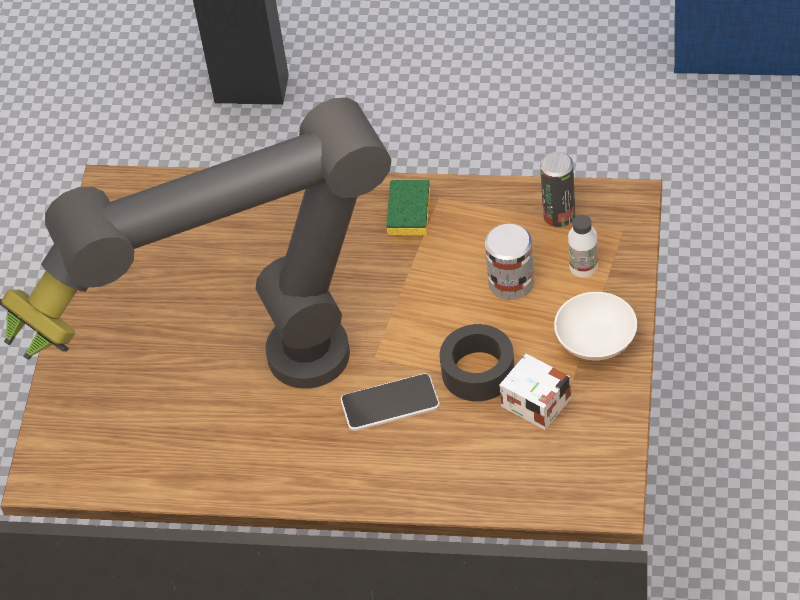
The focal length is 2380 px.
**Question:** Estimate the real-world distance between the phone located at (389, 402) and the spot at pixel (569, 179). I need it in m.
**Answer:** Around 0.47 m

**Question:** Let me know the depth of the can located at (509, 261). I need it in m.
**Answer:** Around 3.73 m

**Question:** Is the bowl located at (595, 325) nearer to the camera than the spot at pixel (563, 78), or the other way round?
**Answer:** The bowl located at (595, 325)

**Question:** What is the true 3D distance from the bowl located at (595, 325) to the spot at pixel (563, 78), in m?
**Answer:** Around 1.46 m

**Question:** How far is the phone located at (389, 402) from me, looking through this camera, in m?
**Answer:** Around 3.69 m

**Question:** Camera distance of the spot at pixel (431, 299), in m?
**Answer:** Around 3.82 m

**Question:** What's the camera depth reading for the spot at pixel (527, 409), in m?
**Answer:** Around 3.63 m

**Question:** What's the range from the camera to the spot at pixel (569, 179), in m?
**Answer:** Around 3.81 m

